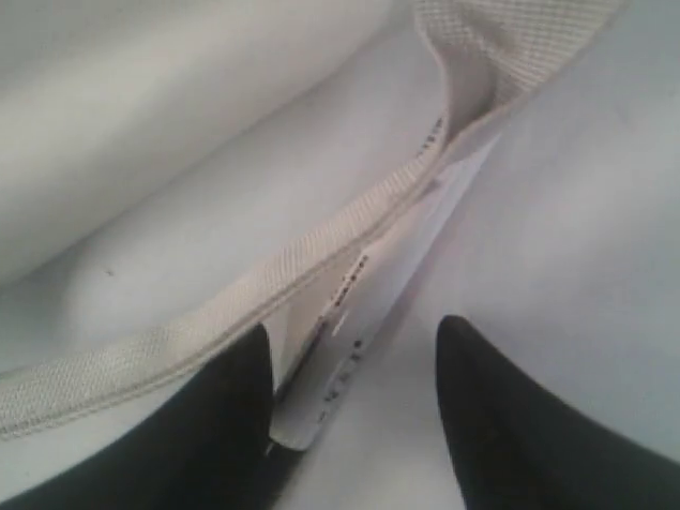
camera distance difference the white marker at (x=365, y=309) vs pixel (x=560, y=445) (centimeters): 6.4
depth at the strap at (x=212, y=313) (centimeters): 13.4
direct distance pixel (x=613, y=196)–the white marker at (x=365, y=309) (centimeters): 6.7
pixel (x=614, y=340) camera distance (centimeters): 13.3
lens-to-pixel (x=658, y=251) distance (centimeters): 13.1
